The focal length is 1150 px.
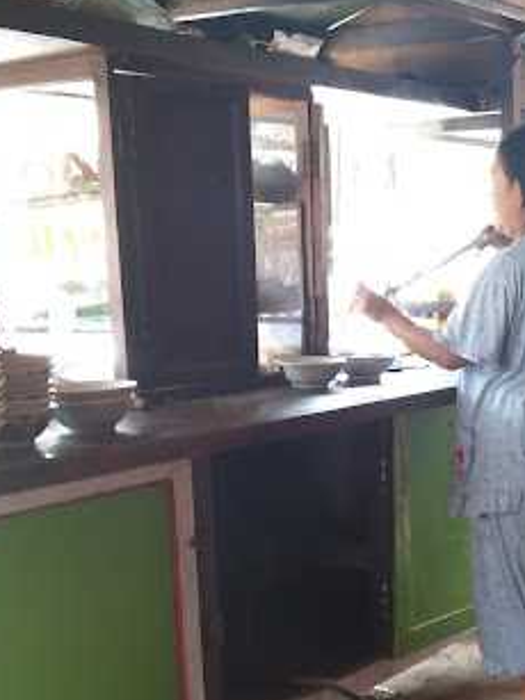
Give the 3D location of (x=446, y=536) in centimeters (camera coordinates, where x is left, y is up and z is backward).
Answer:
(-60, -61, -368)

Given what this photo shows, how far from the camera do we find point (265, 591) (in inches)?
143

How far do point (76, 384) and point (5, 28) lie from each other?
0.84 metres

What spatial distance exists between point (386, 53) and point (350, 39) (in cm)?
16

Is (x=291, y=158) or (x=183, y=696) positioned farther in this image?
(x=291, y=158)

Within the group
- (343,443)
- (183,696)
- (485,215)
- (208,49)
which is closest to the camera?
(183,696)

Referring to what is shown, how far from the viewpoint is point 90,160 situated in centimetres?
318

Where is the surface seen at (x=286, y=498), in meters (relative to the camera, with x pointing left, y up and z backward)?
(-0.08, -0.48, -3.70)

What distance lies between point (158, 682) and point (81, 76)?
1537 mm

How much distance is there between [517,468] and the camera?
2945 mm

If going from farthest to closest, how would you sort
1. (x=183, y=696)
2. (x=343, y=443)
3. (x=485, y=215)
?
(x=485, y=215), (x=343, y=443), (x=183, y=696)

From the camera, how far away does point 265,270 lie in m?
3.59

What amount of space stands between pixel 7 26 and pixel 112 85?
0.36 m

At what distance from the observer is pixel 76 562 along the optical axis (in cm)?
240

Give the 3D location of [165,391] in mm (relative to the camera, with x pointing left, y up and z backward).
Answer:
(263, -116, -3211)

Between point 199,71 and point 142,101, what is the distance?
0.20m

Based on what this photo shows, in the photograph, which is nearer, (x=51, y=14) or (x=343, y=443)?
(x=51, y=14)

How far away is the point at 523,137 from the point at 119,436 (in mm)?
1249

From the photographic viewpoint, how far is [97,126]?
3.09m

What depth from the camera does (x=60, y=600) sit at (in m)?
2.37

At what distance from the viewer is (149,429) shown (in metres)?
2.72

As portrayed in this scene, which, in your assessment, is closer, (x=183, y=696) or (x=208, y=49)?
(x=183, y=696)

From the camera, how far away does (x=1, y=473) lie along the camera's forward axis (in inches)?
85.2
